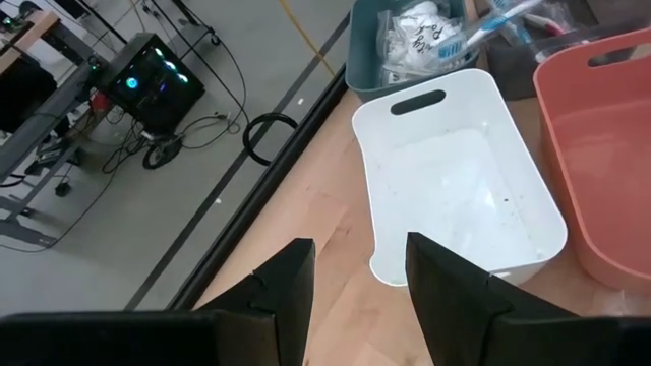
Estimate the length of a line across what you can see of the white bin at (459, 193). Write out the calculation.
True size ~ 14.1 cm
Opposite edges: (367, 191), (537, 170)
Size in the image = sqrt((537 - 367)**2 + (191 - 170)**2) = 171 px
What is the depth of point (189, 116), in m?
2.270
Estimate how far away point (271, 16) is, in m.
2.501
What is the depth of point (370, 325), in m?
0.310
